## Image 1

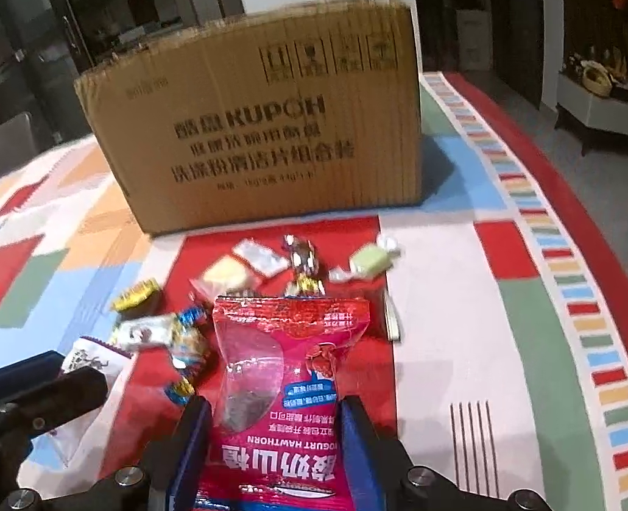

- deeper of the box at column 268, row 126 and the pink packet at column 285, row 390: the box
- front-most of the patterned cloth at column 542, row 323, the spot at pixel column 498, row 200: the patterned cloth at column 542, row 323
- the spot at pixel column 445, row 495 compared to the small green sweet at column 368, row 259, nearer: the spot at pixel column 445, row 495
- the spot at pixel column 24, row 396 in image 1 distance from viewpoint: 9.9 centimeters
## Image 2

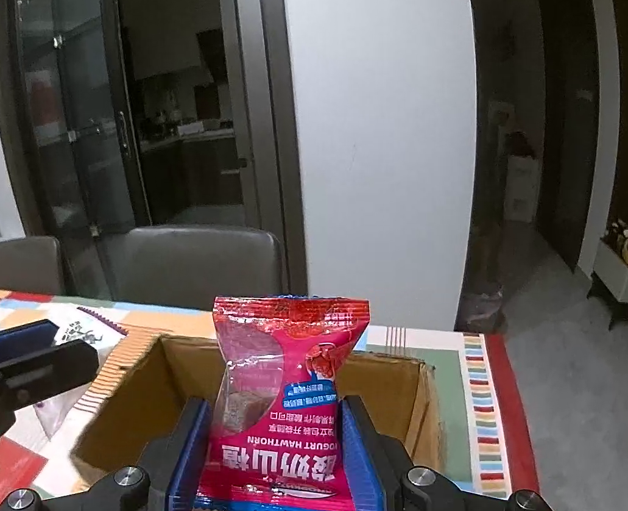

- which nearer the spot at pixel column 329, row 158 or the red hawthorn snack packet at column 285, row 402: the red hawthorn snack packet at column 285, row 402
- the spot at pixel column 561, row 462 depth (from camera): 97.0 centimeters
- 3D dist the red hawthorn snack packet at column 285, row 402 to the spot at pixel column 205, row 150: 351.2 centimeters
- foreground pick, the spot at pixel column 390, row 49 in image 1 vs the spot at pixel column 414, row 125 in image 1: the spot at pixel column 390, row 49 in image 1
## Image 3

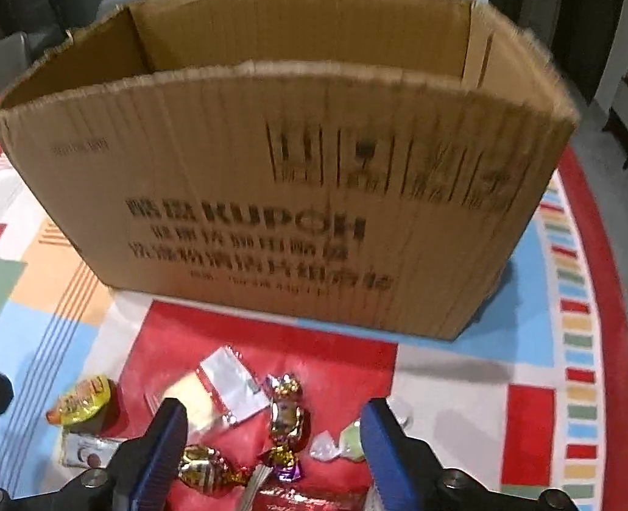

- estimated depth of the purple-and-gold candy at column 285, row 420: 17.5 centimeters
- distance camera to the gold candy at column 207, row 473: 15.6 centimeters
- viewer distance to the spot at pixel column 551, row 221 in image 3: 27.0 centimeters
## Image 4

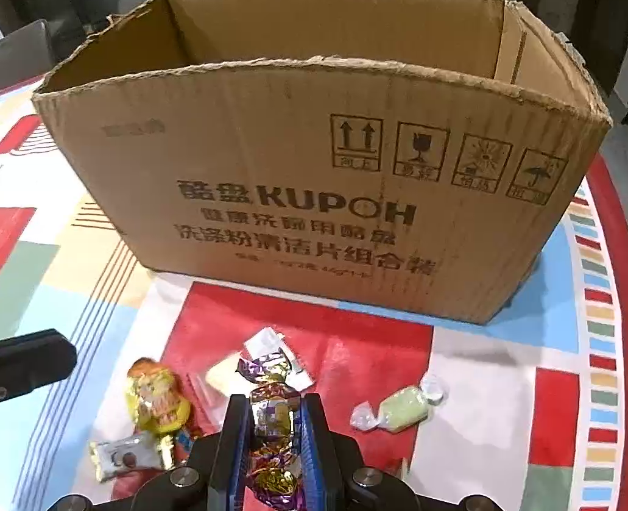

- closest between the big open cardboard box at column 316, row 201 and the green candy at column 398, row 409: the big open cardboard box
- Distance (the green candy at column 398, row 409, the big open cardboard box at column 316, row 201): 11.2 centimeters
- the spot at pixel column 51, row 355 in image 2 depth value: 11.7 centimeters
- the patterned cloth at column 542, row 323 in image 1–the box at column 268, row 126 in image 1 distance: 20.9 centimeters
